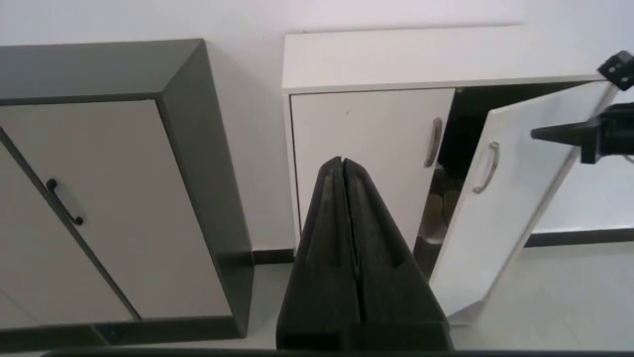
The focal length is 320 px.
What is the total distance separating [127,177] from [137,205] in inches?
3.01

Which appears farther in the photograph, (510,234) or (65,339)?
(65,339)

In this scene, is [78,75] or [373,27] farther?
[373,27]

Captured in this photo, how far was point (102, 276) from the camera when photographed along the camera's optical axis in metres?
0.822

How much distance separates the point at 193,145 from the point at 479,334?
3.450 feet

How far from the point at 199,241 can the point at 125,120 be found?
0.317 metres

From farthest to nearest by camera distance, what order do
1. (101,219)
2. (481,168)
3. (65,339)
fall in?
1. (65,339)
2. (101,219)
3. (481,168)

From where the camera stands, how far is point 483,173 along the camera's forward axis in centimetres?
57.1

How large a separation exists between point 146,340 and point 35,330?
0.333 meters

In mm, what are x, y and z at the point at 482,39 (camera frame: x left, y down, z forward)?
(-361, -310, 703)

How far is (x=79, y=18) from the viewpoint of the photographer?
0.726m

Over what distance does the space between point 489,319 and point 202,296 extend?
0.931 meters

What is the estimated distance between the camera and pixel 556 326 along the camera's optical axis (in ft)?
3.550

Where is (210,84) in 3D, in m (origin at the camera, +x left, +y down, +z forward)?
(0.253, -0.239, 0.797)

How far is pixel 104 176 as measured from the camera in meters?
0.620

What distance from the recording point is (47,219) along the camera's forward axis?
689mm

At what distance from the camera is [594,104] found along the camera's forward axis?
579 mm

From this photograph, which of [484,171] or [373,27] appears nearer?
[484,171]

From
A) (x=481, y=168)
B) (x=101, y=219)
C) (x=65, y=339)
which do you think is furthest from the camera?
(x=65, y=339)

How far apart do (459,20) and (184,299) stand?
3.300 ft

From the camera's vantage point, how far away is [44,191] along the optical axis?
0.639 metres

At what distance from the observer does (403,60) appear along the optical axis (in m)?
0.607

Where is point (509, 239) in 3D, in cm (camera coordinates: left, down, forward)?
(-46.3, 13.3, 77.8)
